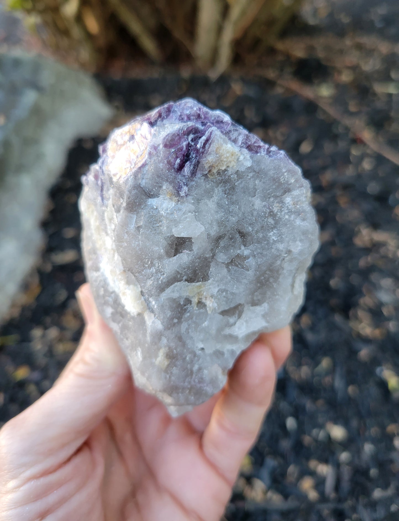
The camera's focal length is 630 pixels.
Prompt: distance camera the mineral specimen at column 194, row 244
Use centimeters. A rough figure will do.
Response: 21 centimeters

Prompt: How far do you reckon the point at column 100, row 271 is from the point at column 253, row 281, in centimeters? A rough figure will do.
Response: 6 centimeters

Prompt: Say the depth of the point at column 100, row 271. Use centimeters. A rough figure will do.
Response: 23 centimeters

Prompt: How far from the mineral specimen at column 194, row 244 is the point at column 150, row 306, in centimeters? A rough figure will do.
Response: 3 centimeters

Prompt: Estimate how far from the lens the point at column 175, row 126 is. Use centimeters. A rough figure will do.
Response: 20 centimeters

